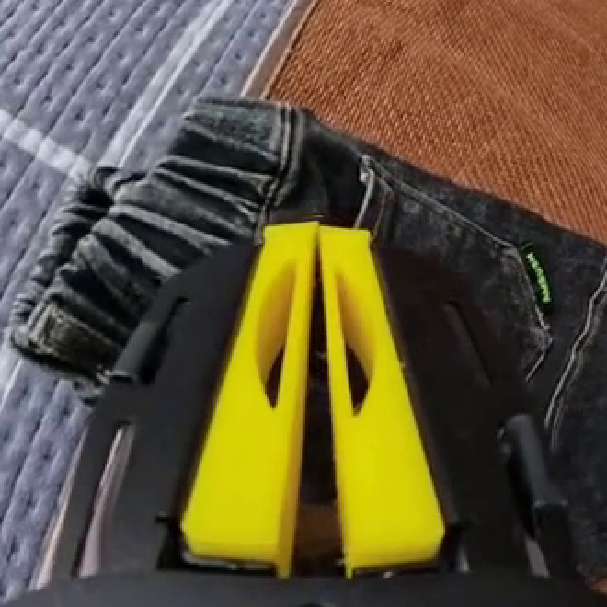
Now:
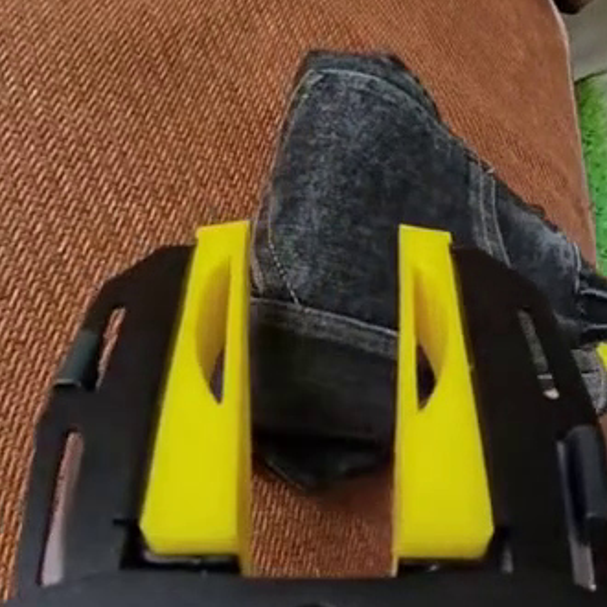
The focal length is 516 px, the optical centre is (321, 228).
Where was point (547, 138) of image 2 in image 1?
out of view
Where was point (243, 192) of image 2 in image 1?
hidden
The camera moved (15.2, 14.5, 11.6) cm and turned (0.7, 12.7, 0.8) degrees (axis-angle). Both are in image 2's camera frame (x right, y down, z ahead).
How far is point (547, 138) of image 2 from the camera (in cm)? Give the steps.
Same point in image 1: out of view, so can't triangulate
Estimated depth: about 76.4 cm
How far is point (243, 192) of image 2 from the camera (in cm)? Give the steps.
Same point in image 1: hidden, so can't triangulate
Estimated depth: about 35.8 cm
